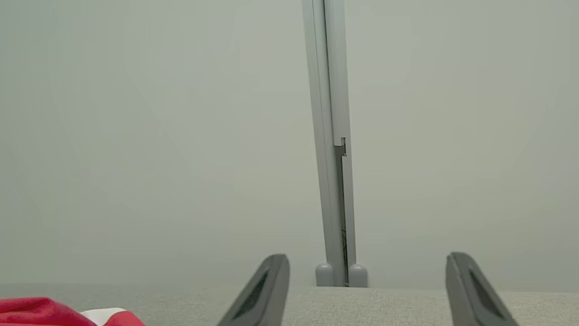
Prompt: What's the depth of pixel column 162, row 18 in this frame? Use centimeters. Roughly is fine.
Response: 79 cm.

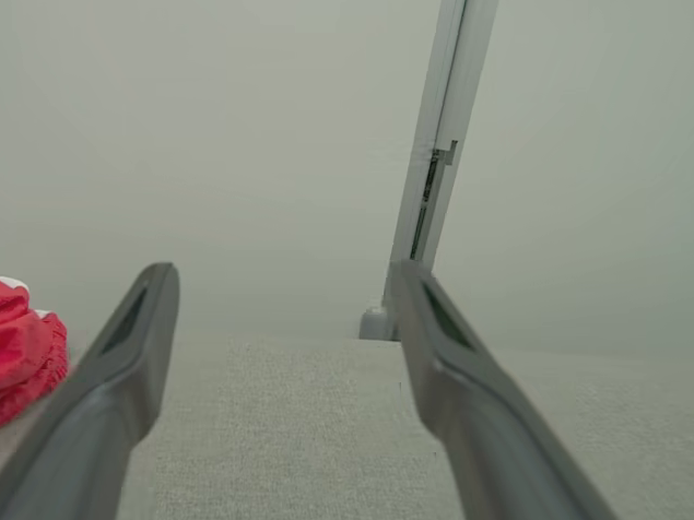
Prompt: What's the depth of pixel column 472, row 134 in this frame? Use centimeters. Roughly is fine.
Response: 74 cm.

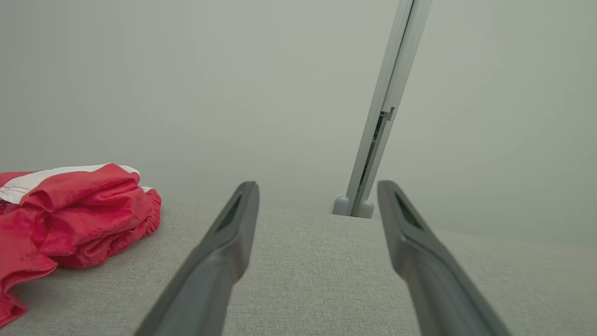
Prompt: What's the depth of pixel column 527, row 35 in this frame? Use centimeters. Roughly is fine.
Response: 65 cm.

